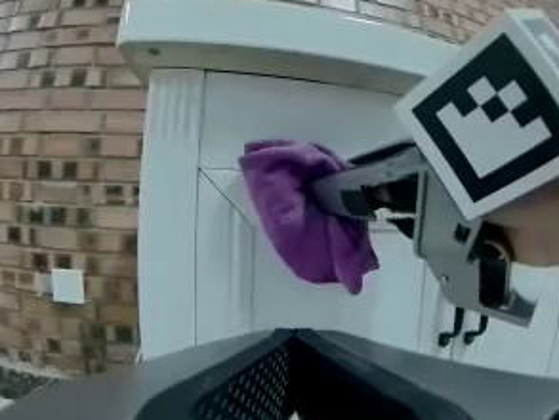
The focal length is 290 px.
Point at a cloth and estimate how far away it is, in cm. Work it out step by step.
Pixel: (302, 210)
Endpoints: (285, 140), (330, 283)
Apparent span = sqrt((330 - 285)^2 + (283 - 140)^2) = 150 px
True span ≈ 11.5 cm
Distance from the camera = focal length * true span / apparent span = 290 * 11.5 / 150 = 22.2 cm
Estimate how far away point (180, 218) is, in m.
0.23
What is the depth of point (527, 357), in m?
0.32
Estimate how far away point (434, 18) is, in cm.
83.5
